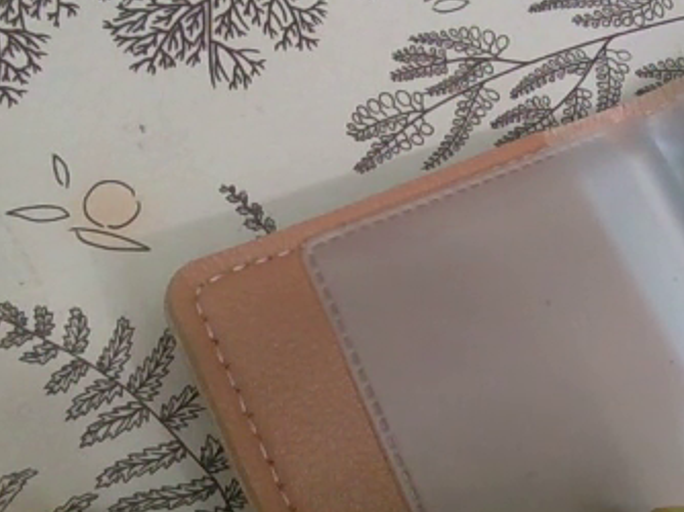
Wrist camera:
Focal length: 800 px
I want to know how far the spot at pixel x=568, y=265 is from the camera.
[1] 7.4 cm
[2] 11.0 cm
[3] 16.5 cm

2

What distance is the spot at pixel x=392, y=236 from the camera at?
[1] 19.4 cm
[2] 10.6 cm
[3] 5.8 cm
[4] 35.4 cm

2

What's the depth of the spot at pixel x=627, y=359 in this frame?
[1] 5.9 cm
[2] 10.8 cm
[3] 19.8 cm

2

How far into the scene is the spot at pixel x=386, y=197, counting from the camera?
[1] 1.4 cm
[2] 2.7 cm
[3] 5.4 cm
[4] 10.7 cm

4

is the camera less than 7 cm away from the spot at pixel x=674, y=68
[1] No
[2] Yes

1

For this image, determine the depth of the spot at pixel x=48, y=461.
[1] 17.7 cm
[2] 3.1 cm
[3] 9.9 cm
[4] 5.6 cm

3

